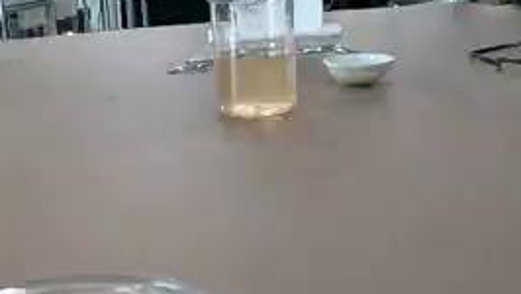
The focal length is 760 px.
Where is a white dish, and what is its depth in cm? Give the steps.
Position in the image: (349, 67)
Opposite edges: (328, 69), (388, 69)
Apparent size = 388 - 328 = 60 px
Real size ≈ 5.7 cm
Depth = focal length · real size / apparent size = 760 · 5.7 / 60 = 72.2 cm
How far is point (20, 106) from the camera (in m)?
0.799
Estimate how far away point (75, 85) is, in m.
0.935
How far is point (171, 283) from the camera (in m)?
0.301
